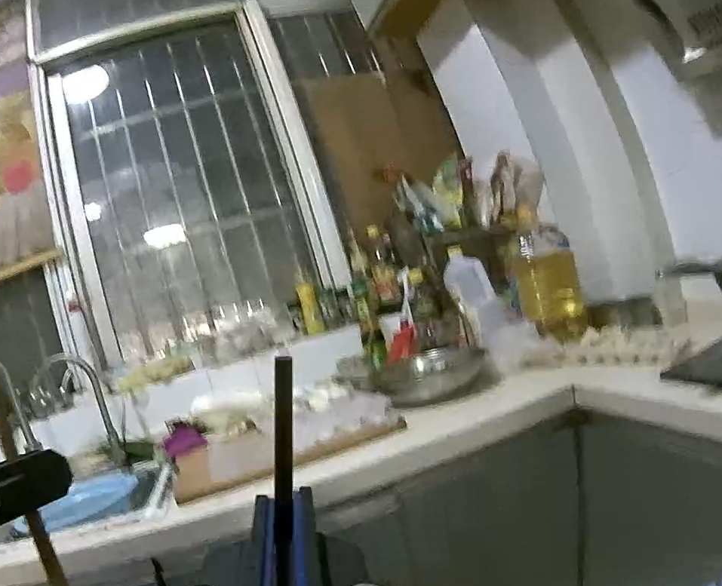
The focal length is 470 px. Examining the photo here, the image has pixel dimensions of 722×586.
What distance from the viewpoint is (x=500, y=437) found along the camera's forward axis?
703 mm

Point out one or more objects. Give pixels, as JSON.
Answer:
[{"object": "dark chopstick", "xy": [282, 437]}]

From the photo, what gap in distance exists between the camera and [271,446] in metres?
0.752

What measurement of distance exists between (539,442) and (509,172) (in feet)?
2.352

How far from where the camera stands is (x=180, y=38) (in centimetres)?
140.0

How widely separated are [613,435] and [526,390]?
0.181m

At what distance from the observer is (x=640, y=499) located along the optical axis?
1.998ft

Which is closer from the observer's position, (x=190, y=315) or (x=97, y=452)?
(x=97, y=452)

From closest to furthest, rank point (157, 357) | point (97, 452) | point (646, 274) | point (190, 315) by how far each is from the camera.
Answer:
point (97, 452) < point (646, 274) < point (157, 357) < point (190, 315)

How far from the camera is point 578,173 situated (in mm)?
1126

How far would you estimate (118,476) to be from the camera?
31.12 inches

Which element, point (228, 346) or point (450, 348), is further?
point (228, 346)

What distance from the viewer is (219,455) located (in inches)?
30.55

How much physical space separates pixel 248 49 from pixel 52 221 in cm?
81.2

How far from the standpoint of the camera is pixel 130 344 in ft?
4.026

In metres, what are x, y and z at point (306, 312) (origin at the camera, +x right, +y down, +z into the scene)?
(-0.141, 0.051, 1.205)

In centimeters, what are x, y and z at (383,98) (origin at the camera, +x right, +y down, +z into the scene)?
(9.2, -63.7, 142.0)

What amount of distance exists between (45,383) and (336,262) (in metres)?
0.849
